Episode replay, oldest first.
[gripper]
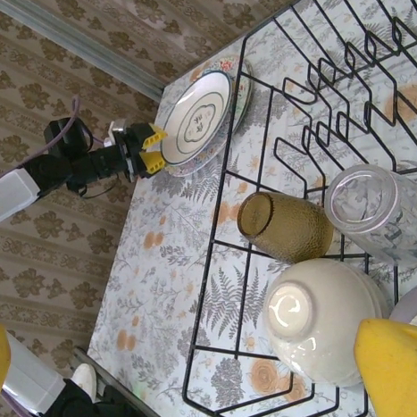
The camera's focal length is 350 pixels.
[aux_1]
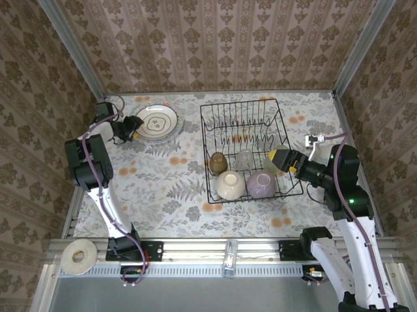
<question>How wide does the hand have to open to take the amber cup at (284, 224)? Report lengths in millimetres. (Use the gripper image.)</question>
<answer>The amber cup at (284, 224) has a width of 66 millimeters.</answer>
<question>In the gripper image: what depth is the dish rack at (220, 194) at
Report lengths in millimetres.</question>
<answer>From the lens, the dish rack at (220, 194) is about 395 millimeters away.</answer>
